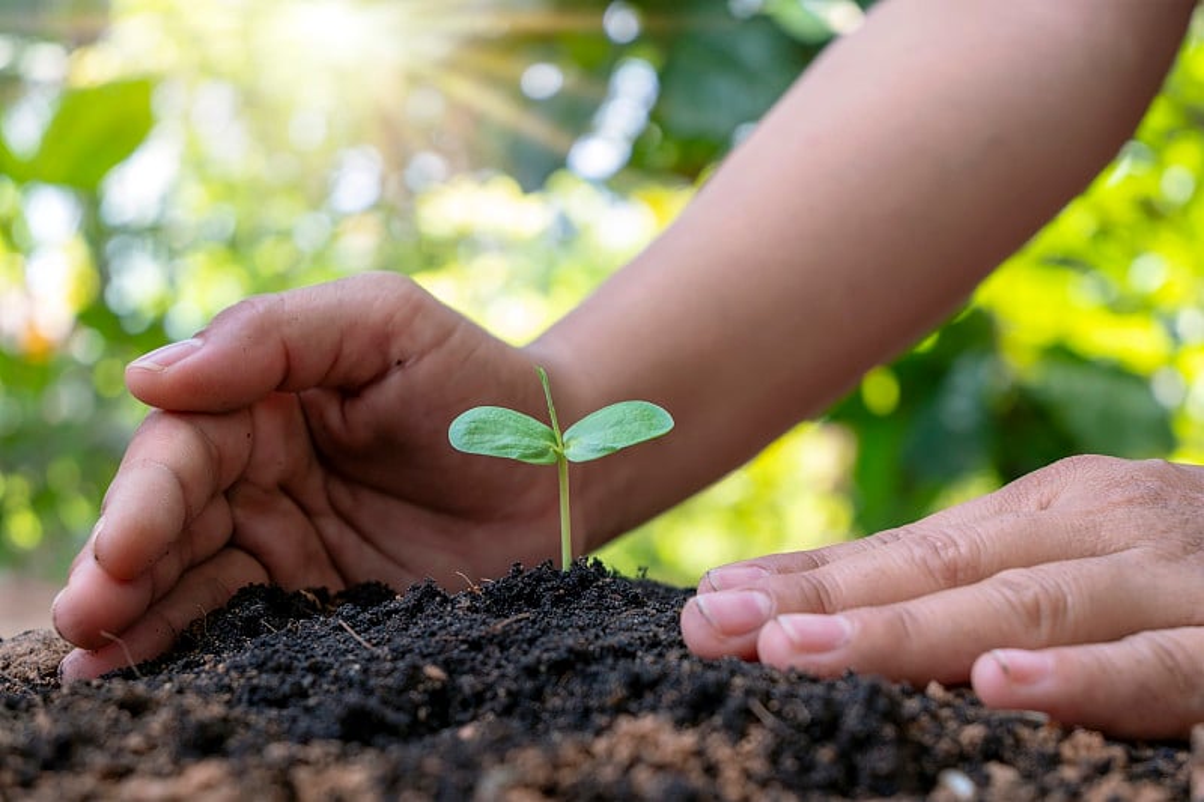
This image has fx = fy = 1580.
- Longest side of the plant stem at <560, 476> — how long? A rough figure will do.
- Approx. 5 centimeters.
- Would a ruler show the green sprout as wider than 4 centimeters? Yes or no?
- Yes.
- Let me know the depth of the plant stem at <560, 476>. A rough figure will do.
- Approx. 39 centimeters.
